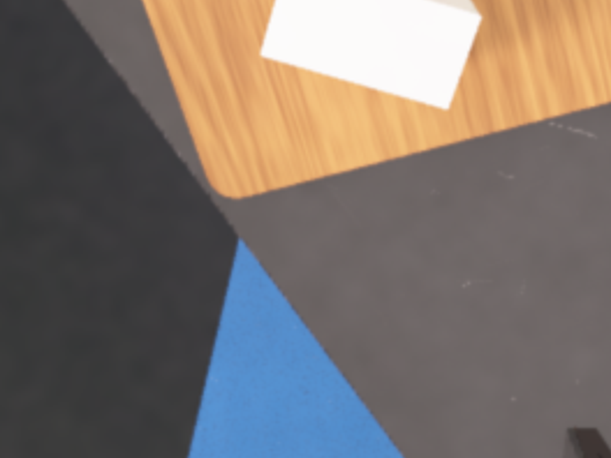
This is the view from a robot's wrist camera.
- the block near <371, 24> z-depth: 32 cm
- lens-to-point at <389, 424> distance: 47 cm
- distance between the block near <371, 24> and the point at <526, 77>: 9 cm
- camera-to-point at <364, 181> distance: 41 cm
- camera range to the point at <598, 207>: 41 cm
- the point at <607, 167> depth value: 40 cm
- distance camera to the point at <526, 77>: 38 cm
